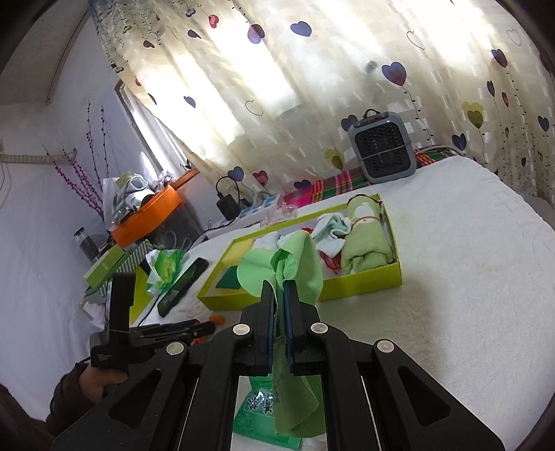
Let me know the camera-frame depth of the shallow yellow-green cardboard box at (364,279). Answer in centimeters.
Roughly 19 centimeters.

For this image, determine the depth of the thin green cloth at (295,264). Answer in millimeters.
Roughly 113 millimeters.

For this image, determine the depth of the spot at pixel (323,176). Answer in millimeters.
Roughly 563 millimeters.

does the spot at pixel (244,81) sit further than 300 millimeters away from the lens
Yes.

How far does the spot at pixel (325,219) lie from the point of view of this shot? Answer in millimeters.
Roughly 250 millimeters.

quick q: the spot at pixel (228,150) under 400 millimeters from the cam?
No.

